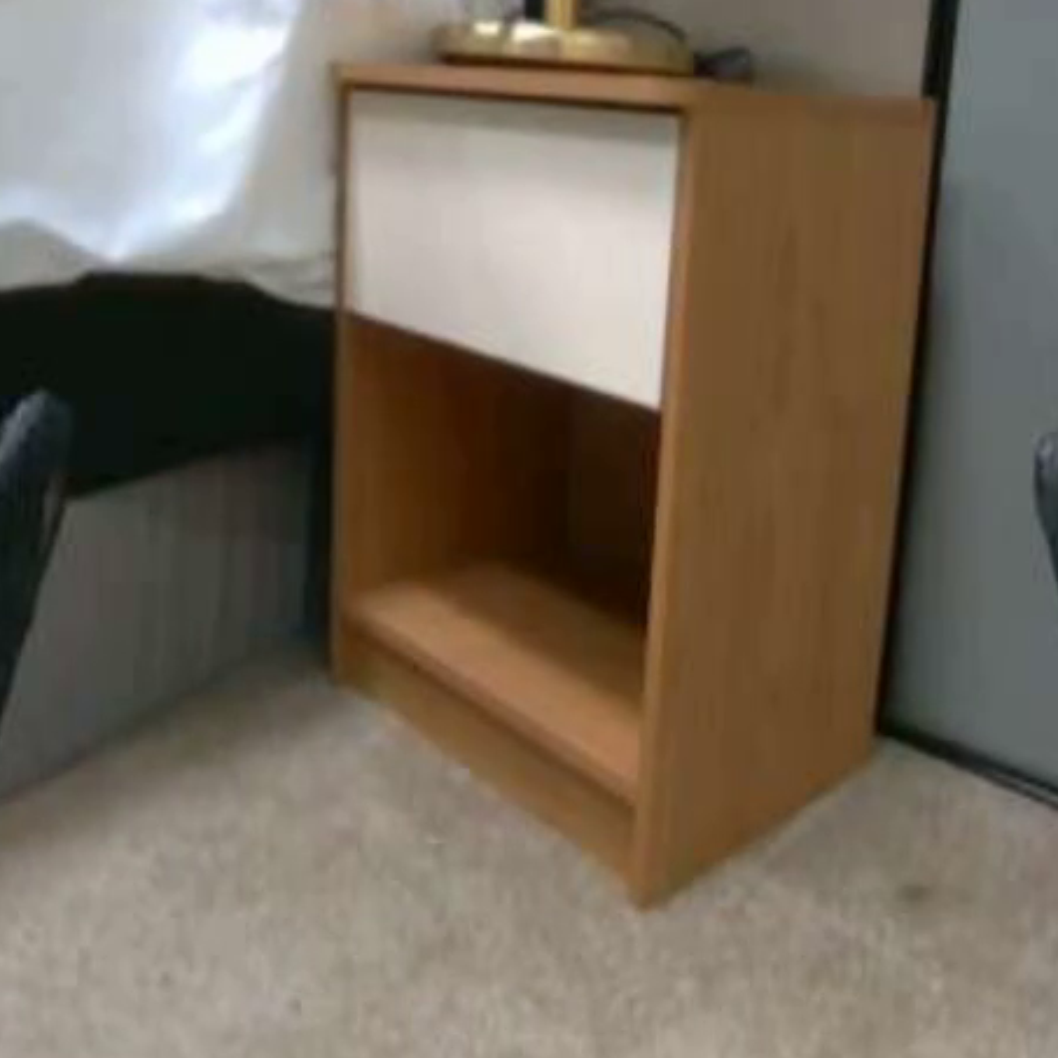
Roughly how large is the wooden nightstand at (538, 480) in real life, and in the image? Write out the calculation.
Real span ≈ 47.9 cm
Edges: (337, 464), (896, 511)
Span in pixels = √((896 - 337)² + (511 - 464)²) = 561 px
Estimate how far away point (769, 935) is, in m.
0.782
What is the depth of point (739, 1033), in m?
0.693
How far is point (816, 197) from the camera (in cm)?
79.0
